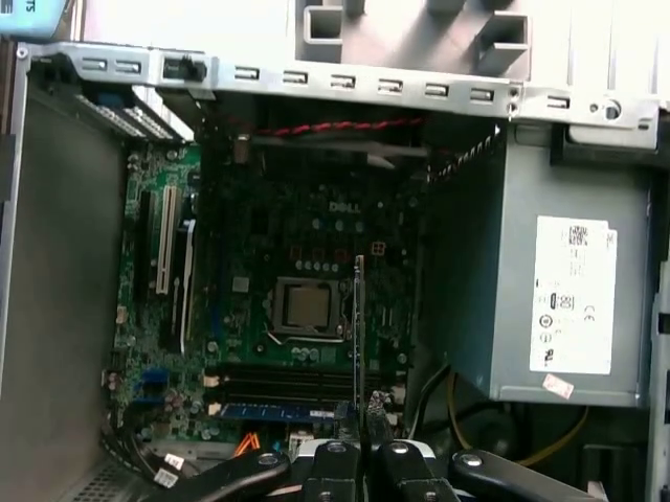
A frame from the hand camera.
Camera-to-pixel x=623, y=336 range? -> 21.0 cm
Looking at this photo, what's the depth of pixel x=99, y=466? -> 32.6 cm
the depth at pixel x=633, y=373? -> 21.0 cm
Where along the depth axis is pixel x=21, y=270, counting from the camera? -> 23.6 cm
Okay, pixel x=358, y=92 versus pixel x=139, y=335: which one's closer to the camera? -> pixel x=358, y=92
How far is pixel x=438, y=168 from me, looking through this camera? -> 32.7 cm
